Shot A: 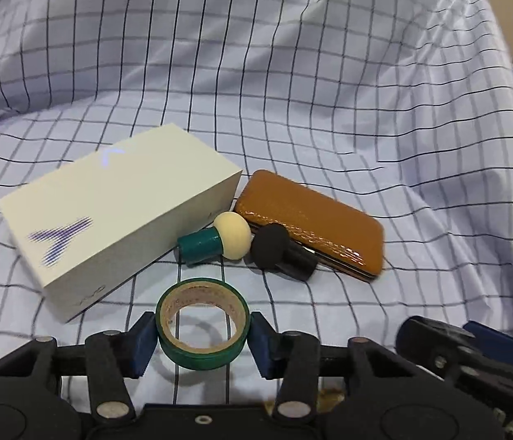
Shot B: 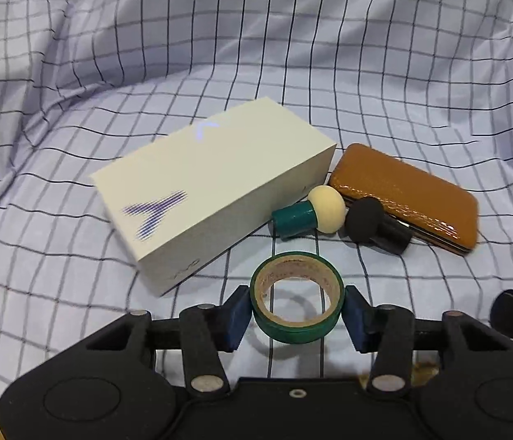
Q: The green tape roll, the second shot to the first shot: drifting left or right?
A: left
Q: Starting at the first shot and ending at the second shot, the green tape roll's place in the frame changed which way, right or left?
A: right
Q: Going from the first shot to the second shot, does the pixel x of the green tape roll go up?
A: yes
